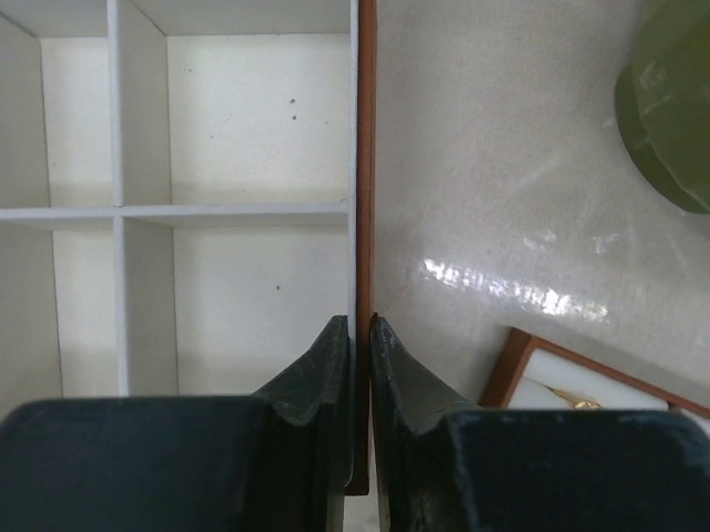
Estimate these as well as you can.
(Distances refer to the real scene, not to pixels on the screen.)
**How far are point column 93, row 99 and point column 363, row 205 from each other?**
Just about 0.139 meters.

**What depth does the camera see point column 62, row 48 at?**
Maybe 0.180 meters.

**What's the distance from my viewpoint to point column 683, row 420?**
Estimated at 0.033 meters.

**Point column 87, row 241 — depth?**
Around 0.183 meters.

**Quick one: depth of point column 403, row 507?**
That's 0.067 meters.

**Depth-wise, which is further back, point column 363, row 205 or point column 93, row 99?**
Point column 93, row 99 is more distant.

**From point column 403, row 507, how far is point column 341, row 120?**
About 0.153 meters.

